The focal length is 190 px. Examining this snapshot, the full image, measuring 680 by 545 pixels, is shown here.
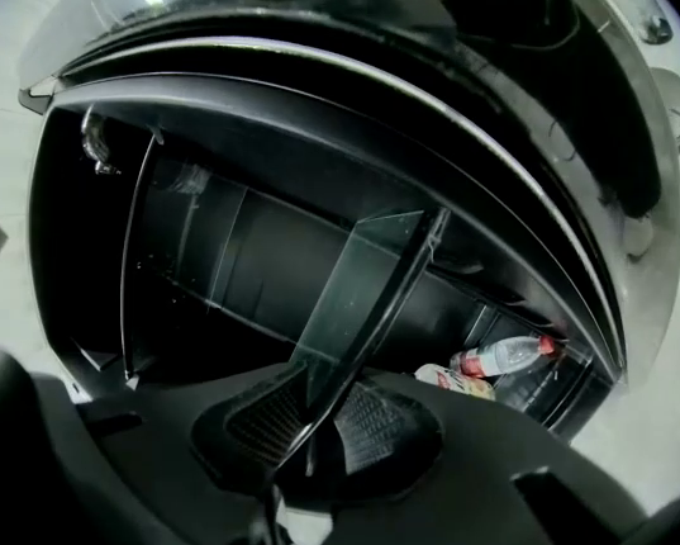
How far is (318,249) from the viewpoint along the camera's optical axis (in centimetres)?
38.1

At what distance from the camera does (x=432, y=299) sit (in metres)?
0.418

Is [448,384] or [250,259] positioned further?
[250,259]

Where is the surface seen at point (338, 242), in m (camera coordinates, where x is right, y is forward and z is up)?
(-0.002, 0.378, 0.059)

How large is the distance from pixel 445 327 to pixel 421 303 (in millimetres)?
98

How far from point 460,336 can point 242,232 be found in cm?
57.4

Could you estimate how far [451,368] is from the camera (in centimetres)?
40.2

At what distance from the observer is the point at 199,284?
0.380m

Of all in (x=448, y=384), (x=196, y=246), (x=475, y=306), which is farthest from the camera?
(x=475, y=306)

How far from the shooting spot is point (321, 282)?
0.392m

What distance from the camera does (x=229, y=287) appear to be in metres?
0.389

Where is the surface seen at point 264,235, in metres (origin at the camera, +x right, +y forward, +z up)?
(-0.156, 0.371, 0.078)

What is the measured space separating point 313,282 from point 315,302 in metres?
0.044

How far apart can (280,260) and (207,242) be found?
0.174 m

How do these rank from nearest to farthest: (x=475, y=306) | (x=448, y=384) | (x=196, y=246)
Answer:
(x=448, y=384) < (x=196, y=246) < (x=475, y=306)

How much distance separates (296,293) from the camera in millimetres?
397

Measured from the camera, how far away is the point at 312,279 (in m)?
0.392

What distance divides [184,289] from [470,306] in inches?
27.50

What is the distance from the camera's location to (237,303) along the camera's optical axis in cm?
39.7

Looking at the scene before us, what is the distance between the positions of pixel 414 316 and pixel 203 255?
19.66 inches

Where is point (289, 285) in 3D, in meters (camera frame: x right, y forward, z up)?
(-0.107, 0.395, -0.028)
